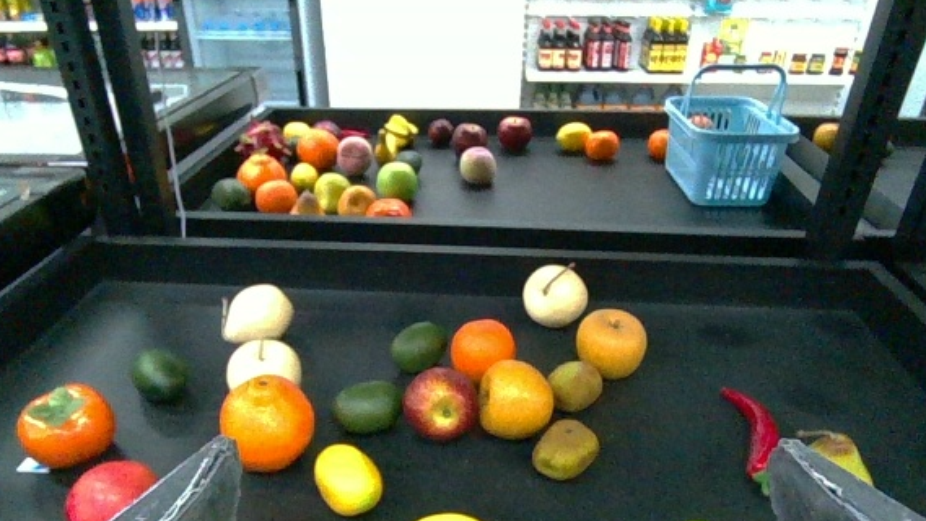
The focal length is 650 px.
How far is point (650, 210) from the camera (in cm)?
142.0
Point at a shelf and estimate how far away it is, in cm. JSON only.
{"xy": [902, 406], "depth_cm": 78.8}
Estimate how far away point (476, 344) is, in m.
0.792
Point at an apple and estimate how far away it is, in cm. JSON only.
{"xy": [440, 402], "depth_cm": 70.2}
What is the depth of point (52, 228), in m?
1.009
